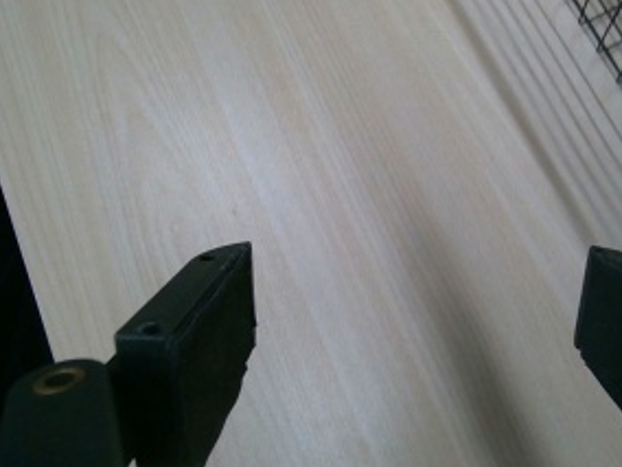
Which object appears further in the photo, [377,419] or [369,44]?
[369,44]

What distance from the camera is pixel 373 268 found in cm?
17.3

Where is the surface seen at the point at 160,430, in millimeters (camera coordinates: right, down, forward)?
(-21, 28, 71)

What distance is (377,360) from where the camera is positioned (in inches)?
6.62

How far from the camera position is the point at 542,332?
0.153 metres

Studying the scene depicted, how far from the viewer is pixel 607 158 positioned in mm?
155

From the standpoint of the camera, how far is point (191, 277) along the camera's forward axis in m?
0.087

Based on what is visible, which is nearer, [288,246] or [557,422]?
[557,422]

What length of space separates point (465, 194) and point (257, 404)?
0.109 metres

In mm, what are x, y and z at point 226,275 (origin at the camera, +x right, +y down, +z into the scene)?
(-15, 8, 88)

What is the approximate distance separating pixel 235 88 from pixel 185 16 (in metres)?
0.043

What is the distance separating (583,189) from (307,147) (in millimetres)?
103

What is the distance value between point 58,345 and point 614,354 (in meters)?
0.204

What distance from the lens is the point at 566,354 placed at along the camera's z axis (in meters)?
0.150

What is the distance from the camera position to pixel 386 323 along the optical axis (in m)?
0.169

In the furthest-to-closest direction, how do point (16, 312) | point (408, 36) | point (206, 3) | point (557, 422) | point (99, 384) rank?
point (16, 312)
point (206, 3)
point (408, 36)
point (557, 422)
point (99, 384)

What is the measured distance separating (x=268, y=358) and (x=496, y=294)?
86mm

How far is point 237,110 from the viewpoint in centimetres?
19.9

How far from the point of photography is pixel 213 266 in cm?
9.0

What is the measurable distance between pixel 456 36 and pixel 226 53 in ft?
0.311

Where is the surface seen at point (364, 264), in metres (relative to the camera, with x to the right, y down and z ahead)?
(0.020, 0.011, 0.175)

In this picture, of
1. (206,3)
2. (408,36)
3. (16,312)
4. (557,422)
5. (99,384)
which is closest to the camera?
(99,384)

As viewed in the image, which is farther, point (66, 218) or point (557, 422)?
point (66, 218)
